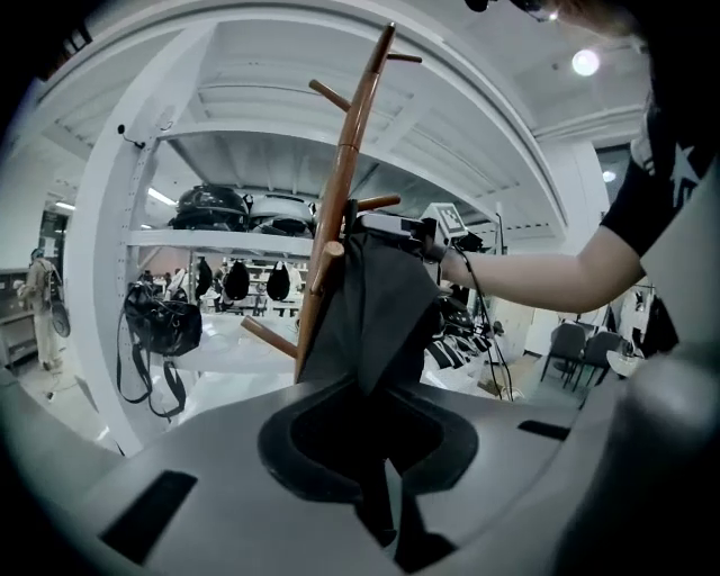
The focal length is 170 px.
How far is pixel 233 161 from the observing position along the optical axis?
2.026 feet

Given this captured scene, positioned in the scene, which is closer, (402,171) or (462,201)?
(402,171)

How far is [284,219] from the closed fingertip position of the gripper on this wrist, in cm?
62.4

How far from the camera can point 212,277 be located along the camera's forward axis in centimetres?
92.5

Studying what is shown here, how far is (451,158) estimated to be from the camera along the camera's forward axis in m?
1.646

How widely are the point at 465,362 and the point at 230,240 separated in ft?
3.888

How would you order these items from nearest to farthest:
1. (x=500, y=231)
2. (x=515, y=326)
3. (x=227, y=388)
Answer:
(x=227, y=388) < (x=500, y=231) < (x=515, y=326)

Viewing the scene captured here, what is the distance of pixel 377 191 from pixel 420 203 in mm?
299

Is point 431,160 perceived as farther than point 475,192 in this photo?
No

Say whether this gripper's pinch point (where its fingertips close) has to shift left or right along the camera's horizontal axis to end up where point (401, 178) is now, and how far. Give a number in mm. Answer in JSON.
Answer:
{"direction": "right", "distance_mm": 198}

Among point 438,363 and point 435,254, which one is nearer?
point 435,254

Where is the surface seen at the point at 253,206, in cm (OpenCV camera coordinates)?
(-43.6, -34.0, 59.8)

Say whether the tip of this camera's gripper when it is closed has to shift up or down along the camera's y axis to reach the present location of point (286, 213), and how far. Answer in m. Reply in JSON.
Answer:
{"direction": "up", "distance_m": 0.342}

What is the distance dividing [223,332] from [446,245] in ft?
3.004

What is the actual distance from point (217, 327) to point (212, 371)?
1.177 ft

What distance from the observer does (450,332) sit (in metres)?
0.994

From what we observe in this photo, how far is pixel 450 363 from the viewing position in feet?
2.403

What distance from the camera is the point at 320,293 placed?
0.693 feet

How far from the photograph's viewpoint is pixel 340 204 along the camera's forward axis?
0.205 meters

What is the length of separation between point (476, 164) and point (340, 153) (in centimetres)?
249.7

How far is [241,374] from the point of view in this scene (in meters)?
0.471

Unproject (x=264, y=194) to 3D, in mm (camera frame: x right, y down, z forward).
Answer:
(-645, -647, 991)

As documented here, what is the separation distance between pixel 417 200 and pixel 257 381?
125.1 cm

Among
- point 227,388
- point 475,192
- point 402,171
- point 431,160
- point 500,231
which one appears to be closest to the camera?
point 227,388

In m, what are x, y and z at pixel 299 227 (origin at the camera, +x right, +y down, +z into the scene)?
(-0.231, -0.237, 0.621)

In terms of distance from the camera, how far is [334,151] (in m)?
0.581

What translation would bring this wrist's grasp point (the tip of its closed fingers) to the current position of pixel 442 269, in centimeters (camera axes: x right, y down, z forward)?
(13.6, -8.7, 16.8)
